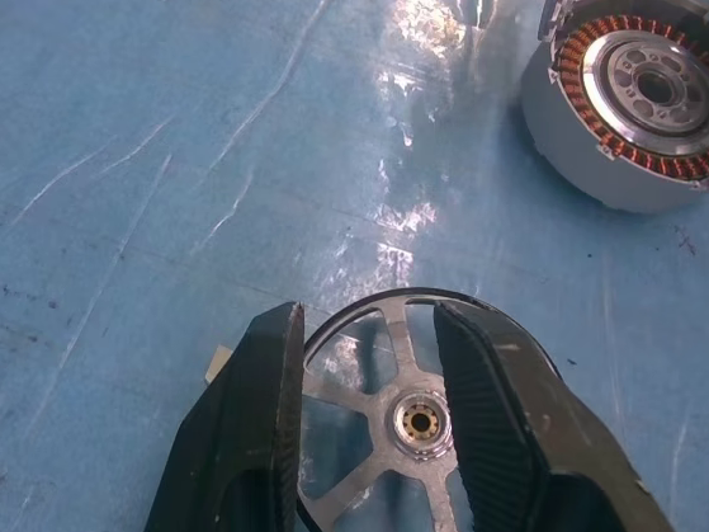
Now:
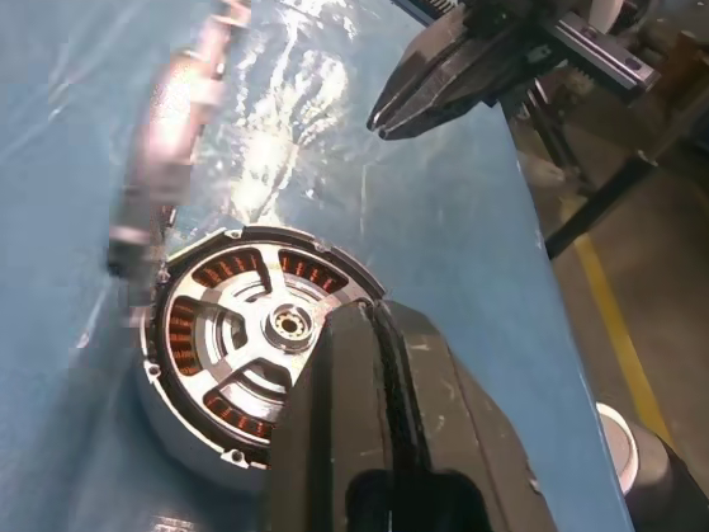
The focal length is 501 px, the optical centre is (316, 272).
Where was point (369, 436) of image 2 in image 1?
on the gripper
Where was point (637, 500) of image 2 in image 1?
out of view
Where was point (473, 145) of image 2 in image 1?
out of view
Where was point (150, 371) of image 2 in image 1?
[551, 75]
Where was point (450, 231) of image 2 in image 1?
out of view
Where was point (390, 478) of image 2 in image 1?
on the gripper
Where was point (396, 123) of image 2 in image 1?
out of view
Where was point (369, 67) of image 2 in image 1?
out of view
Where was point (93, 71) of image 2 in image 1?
out of view
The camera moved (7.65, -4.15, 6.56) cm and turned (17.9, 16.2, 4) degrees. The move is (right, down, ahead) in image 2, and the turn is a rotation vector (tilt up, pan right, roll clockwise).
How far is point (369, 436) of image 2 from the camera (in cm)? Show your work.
In image 1: it moves with the camera, so can't triangulate
Depth ≈ 6.2 cm
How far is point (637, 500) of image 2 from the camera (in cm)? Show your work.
In image 1: out of view, so can't triangulate
Depth ≈ 31.4 cm
